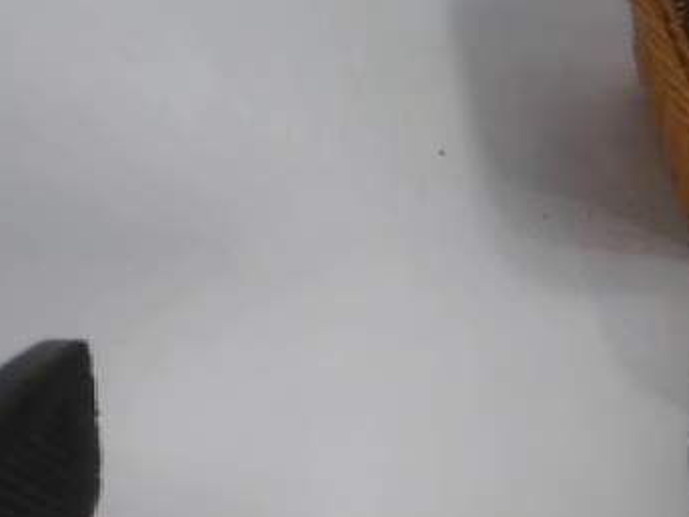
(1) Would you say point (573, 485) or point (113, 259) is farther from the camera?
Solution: Point (113, 259).
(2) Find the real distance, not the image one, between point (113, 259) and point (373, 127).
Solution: ~137 mm.
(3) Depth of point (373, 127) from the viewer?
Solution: ~496 mm.
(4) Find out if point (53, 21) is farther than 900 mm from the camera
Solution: No.
